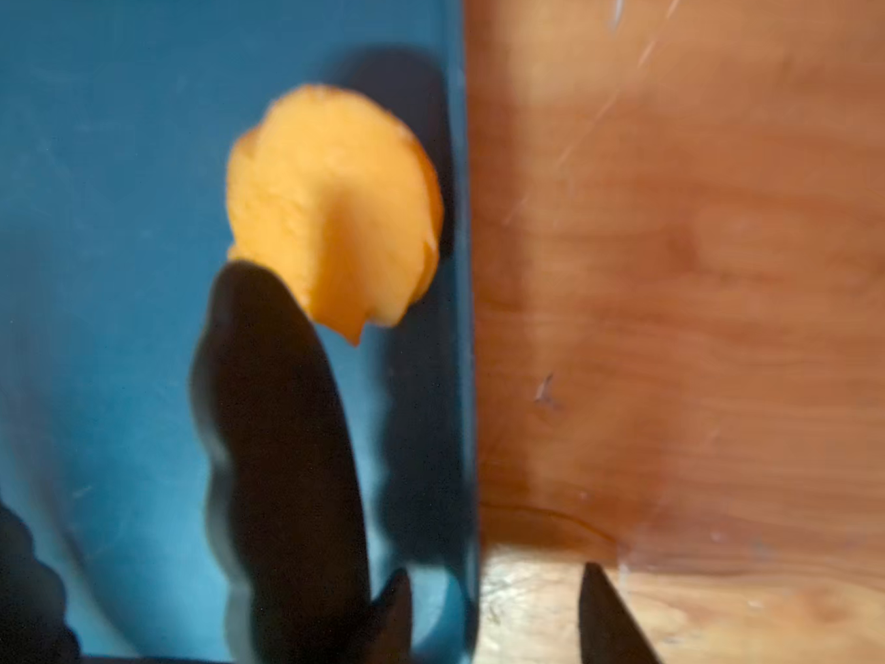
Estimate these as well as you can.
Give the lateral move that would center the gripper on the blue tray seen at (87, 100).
Estimate: 9.1 cm left.
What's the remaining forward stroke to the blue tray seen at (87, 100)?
Something like 4.4 cm.
